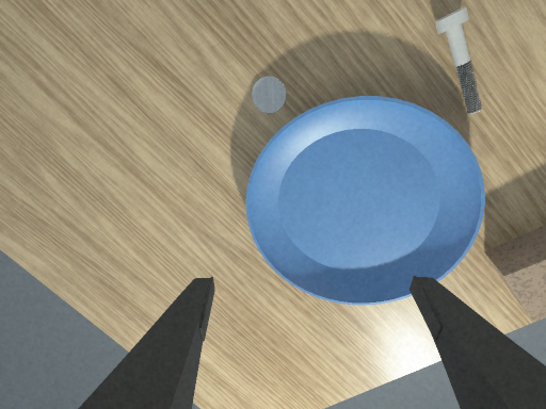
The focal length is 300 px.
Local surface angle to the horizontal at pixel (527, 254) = 90°
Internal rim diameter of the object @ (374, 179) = 15.3cm
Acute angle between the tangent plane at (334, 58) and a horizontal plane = 0°
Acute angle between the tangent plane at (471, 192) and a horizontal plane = 43°
